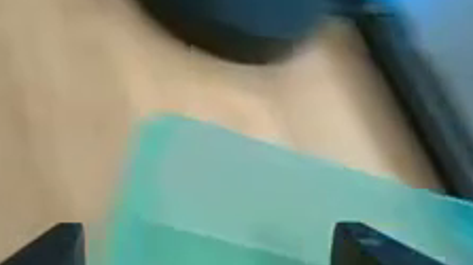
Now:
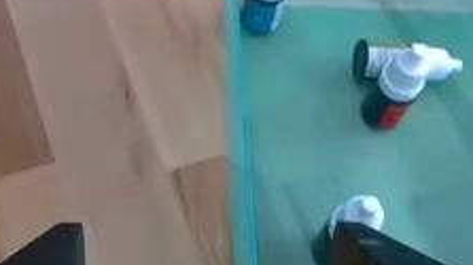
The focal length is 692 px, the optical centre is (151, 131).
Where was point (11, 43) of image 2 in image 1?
out of view
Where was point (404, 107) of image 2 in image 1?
out of view
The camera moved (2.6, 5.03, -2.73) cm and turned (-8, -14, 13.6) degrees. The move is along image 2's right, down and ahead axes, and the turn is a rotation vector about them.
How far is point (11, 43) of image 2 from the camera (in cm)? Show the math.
Same point in image 1: out of view, so can't triangulate
Depth by eye ≈ 32.8 cm
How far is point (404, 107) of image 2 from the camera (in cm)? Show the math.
Same point in image 1: out of view, so can't triangulate
Depth by eye ≈ 29.6 cm
